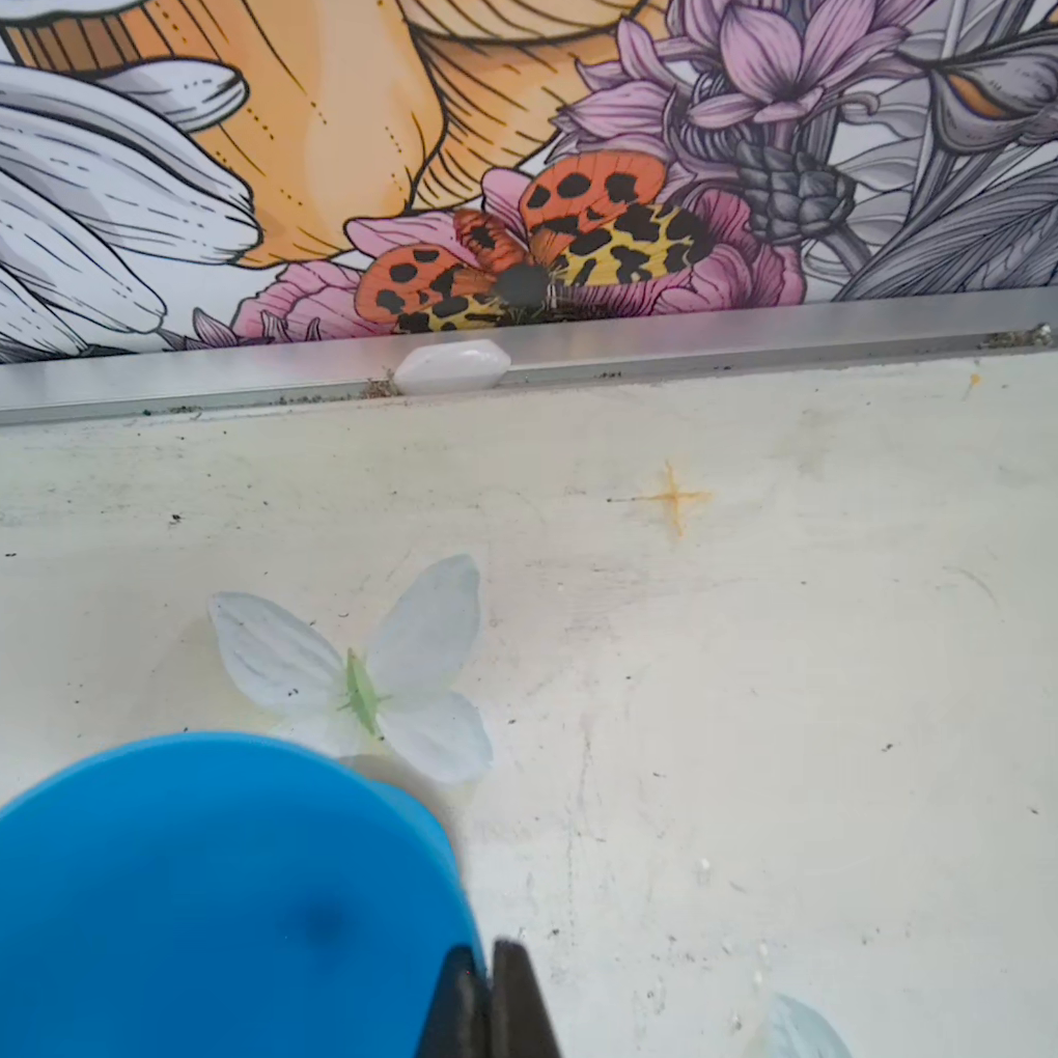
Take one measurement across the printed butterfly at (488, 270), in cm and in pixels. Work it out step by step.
Real size ~ 13.1 cm
Endpoints: (369, 321), (655, 201)
Size in the image = sqrt((655 - 369)**2 + (321 - 201)**2) = 310 px
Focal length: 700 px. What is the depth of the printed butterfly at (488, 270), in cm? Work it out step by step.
Depth = focal length * real size / size in the image = 700 * 13.1 / 310 = 29.6 cm
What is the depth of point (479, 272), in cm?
29.7
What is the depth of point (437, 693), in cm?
26.6
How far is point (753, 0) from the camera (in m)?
0.203
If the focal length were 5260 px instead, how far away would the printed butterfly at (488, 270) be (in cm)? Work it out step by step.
Depth = focal length * real size / size in the image = 5260 * 13.1 / 310 = 222.3 cm
